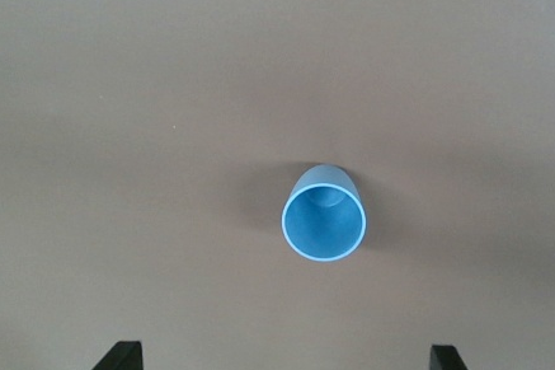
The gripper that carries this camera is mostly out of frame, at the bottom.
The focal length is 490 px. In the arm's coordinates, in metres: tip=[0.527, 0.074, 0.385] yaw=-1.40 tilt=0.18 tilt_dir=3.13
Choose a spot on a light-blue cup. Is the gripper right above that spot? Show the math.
Light-blue cup: at (324, 212)
Going straight down, the gripper lands at: (321, 127)
Error right in the image ≈ 0.003 m
Error up in the image ≈ -0.094 m
Image right, in the arm's axes = (cos(yaw), sin(yaw)) = (cos(-1.40), sin(-1.40)) = (0.170, -0.985)
Image up, in the arm's axes = (-sin(yaw), cos(yaw)) = (0.985, 0.170)
Move = error right × image right + error up × image up = 0.003 × (0.170, -0.985) + (-0.094) × (0.985, 0.170) = (-0.092, -0.019) m
Target = tip + move = (0.527, 0.074) + (-0.092, -0.019) = (0.435, 0.055) m
Distance to move = √((-0.092)² + (-0.019)²) = 0.094 m
Lined up (within 0.02 m)? 0.094 ≥ 0.02, so no
